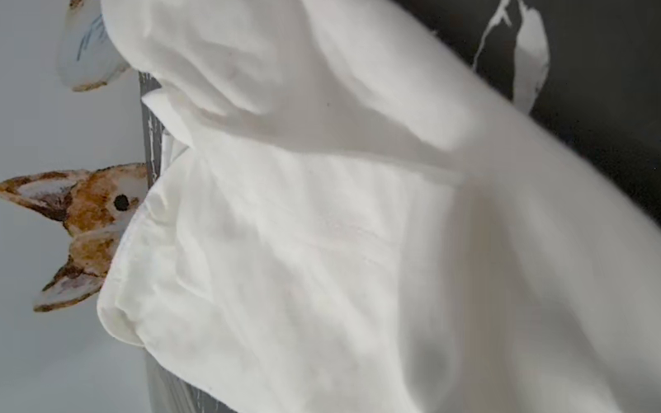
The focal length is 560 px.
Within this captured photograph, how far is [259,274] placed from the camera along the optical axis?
0.595 feet

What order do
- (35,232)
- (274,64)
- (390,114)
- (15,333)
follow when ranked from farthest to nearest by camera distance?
(15,333), (35,232), (274,64), (390,114)

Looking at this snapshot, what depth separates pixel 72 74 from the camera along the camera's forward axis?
488 mm

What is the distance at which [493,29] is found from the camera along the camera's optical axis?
0.099m

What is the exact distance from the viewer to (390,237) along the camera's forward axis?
12.1cm

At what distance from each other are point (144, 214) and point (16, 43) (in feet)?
0.898

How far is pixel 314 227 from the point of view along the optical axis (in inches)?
5.71

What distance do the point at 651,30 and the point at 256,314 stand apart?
0.457ft

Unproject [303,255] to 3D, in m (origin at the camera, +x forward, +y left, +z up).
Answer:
(0.157, 0.006, -0.012)

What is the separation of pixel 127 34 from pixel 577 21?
14.6 centimetres

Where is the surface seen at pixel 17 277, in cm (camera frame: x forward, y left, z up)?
(56.9, 27.2, -5.7)

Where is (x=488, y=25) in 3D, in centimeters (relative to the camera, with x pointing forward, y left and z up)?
(9.9, -3.0, 3.2)

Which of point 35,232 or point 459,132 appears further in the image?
point 35,232

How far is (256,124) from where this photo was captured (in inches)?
6.04

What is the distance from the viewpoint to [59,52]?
0.474 metres

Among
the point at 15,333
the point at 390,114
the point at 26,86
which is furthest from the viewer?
the point at 15,333

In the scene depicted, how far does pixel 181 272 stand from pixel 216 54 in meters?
0.114

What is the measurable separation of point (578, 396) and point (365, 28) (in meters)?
0.081

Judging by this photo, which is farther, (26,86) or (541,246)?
(26,86)

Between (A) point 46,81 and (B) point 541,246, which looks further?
(A) point 46,81

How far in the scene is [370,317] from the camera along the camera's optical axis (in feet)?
0.456

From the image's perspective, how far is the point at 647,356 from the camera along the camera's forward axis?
0.247ft

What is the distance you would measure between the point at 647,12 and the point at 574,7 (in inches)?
0.51
